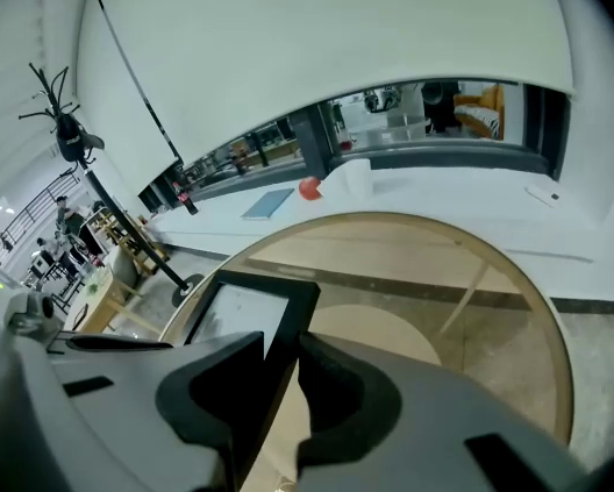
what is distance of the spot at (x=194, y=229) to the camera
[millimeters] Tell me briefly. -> Estimated at 1011 mm.
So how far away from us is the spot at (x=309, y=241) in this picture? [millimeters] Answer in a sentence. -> I'd estimate 384 mm.
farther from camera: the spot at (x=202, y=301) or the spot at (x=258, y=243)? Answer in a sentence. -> The spot at (x=258, y=243) is deeper.
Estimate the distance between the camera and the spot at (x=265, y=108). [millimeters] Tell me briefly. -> Approximately 525 mm.
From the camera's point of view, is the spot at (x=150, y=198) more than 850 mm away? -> Yep
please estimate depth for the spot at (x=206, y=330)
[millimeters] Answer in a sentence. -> It's roughly 123 mm from the lens.
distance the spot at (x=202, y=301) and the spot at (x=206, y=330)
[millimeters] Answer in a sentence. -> That's roughly 26 mm.
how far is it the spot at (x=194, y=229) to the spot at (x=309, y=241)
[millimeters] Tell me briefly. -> About 972 mm.
